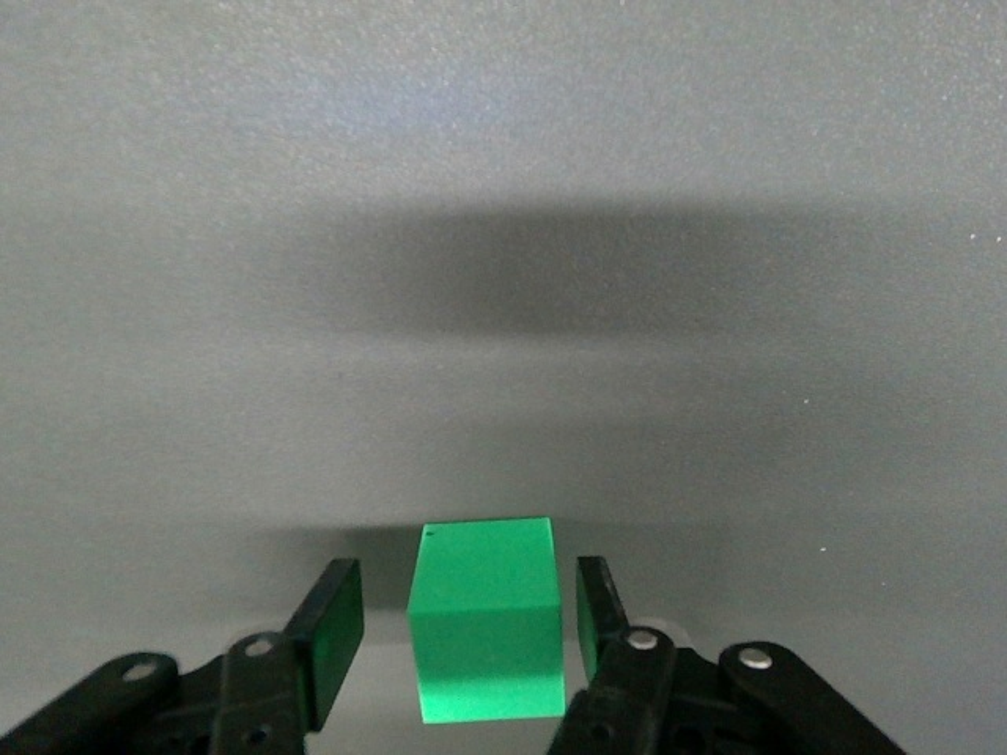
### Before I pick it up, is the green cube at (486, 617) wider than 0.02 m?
yes

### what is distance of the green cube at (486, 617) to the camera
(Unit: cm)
13.2 cm

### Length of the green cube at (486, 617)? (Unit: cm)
4.6 cm

